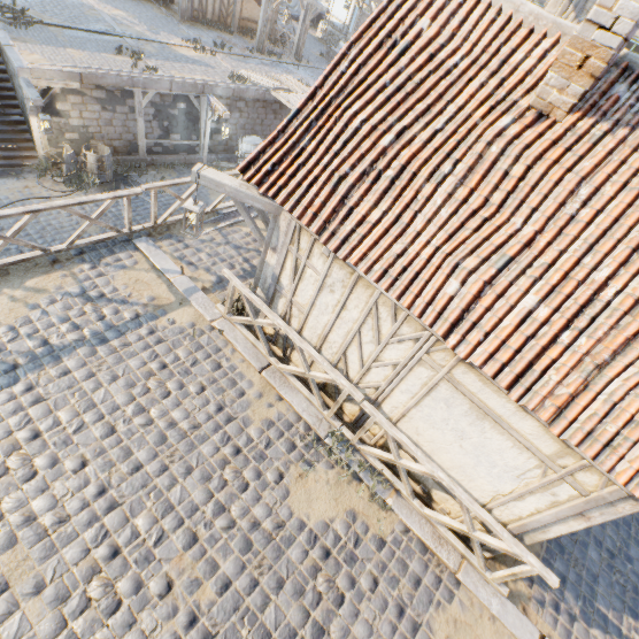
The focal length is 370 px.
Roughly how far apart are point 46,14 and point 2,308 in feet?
53.6

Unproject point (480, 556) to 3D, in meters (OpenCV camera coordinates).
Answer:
(2.46, 3.63, 5.62)

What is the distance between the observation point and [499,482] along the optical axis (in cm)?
523

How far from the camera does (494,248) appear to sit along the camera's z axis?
472 cm

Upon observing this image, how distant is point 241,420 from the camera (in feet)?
20.5

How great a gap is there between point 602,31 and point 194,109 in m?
15.8

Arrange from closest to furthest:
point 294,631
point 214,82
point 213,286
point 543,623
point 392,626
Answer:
point 294,631, point 392,626, point 543,623, point 213,286, point 214,82

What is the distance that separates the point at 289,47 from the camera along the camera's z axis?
23213 millimetres

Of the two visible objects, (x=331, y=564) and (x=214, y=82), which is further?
(x=214, y=82)

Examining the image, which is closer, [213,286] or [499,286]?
[499,286]

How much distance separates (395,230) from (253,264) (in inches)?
187

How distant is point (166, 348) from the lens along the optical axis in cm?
669

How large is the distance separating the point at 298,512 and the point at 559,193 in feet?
18.7

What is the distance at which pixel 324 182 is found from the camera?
17.7ft

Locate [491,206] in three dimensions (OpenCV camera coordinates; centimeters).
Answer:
(224, -148, 485)

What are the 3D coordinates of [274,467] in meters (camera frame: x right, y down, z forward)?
(-0.74, 2.39, 5.91)

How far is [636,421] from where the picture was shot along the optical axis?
162 inches

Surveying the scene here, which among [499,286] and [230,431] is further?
[230,431]

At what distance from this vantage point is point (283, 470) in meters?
5.92

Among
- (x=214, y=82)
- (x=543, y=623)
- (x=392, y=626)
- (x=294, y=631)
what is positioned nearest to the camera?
(x=294, y=631)

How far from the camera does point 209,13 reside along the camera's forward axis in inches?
842

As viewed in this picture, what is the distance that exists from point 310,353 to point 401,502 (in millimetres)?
2929

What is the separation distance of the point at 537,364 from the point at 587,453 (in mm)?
1064
